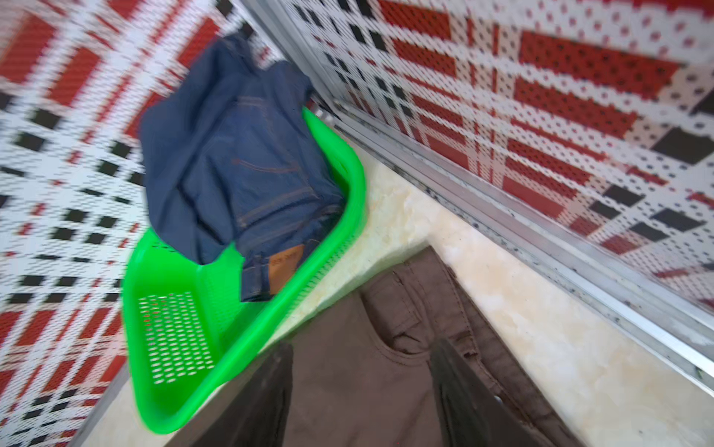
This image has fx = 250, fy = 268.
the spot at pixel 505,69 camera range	6.8in
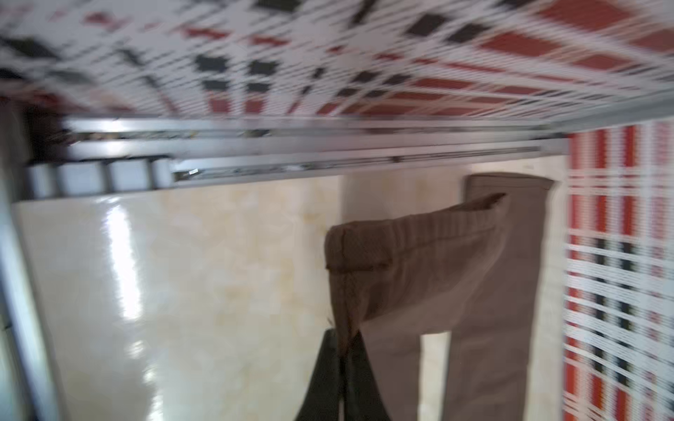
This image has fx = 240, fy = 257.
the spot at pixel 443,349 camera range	13.5in
